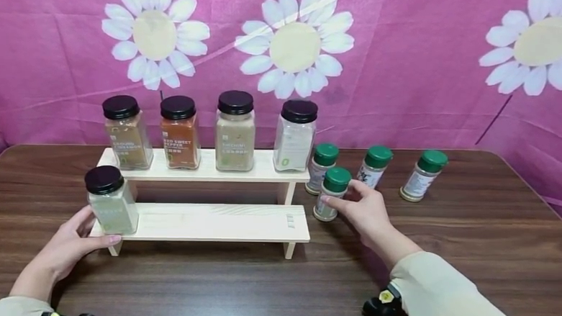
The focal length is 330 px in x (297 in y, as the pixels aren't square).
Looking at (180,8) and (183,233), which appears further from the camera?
(180,8)

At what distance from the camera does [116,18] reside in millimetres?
518

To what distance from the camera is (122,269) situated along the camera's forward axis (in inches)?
16.81

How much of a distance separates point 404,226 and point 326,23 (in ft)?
1.220

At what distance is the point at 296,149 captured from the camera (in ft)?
1.434

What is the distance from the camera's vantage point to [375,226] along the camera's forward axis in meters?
0.434

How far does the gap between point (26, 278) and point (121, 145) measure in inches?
8.11

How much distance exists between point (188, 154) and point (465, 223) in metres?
0.458

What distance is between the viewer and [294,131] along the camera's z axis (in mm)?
423

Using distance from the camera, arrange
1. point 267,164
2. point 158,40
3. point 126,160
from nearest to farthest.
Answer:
1. point 126,160
2. point 267,164
3. point 158,40

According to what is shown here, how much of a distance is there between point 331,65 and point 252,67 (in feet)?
0.433

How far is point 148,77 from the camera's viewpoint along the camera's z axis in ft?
1.801

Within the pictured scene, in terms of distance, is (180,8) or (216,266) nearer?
(216,266)

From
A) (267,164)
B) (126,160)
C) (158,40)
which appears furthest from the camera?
(158,40)

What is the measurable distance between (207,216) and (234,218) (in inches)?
1.54

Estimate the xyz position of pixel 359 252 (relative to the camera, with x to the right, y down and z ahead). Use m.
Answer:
(0.113, 0.154, 0.499)

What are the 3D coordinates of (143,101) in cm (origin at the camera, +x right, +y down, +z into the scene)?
(-24.7, -11.2, 57.6)

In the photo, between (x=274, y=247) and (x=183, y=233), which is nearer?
(x=183, y=233)

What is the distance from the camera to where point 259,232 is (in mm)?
450

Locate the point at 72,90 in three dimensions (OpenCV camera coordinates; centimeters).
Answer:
(-39.0, -14.1, 58.0)

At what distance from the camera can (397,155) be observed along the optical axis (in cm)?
64.4

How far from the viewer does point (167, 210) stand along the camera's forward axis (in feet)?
1.487

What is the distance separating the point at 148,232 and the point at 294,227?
20.1 cm
